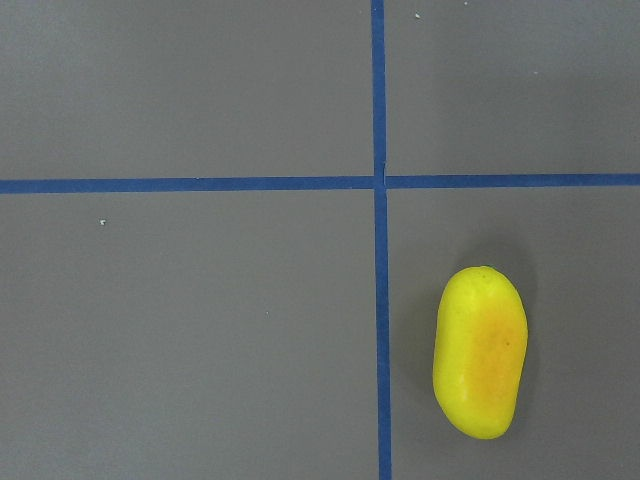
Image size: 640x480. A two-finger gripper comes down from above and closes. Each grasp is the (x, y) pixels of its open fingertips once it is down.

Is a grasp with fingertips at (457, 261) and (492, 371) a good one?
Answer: No

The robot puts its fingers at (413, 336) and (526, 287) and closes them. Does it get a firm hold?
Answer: Yes

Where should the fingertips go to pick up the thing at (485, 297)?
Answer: [[413, 341], [533, 347]]

